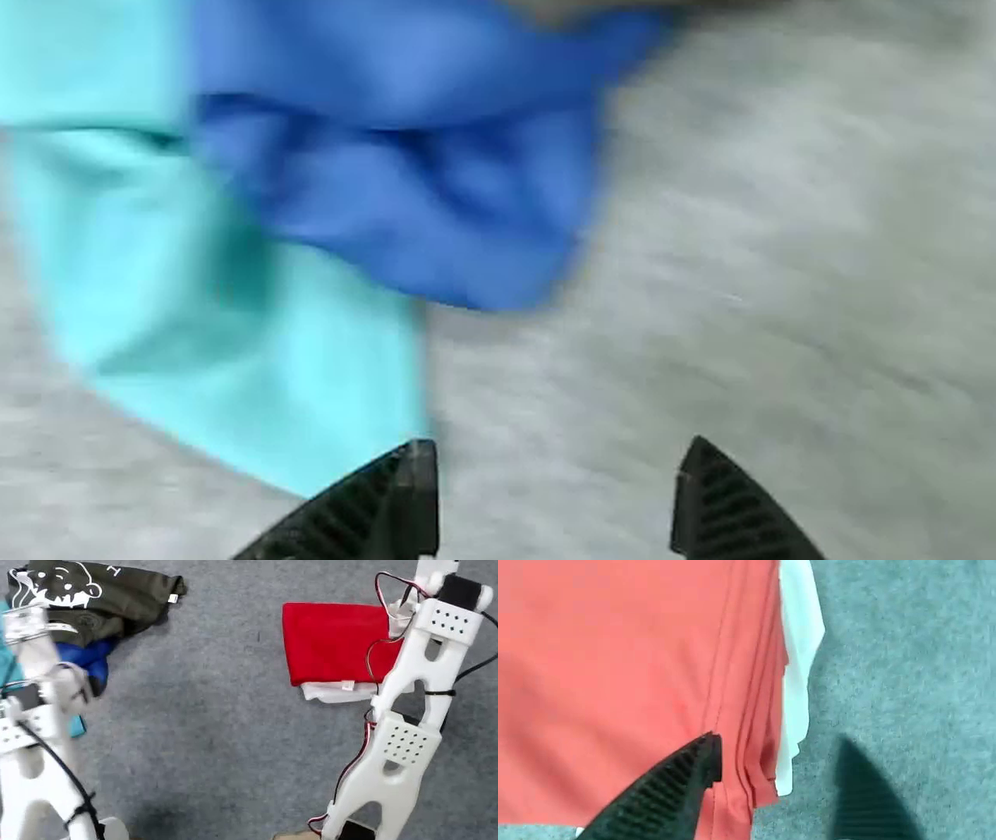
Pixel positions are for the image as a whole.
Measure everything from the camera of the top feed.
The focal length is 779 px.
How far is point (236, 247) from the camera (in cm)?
18.8
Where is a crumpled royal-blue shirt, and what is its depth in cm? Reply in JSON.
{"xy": [397, 147], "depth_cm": 18.2}
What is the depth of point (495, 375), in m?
0.208
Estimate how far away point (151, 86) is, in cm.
17.9
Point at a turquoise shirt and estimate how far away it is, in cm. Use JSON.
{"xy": [190, 321], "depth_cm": 18.6}
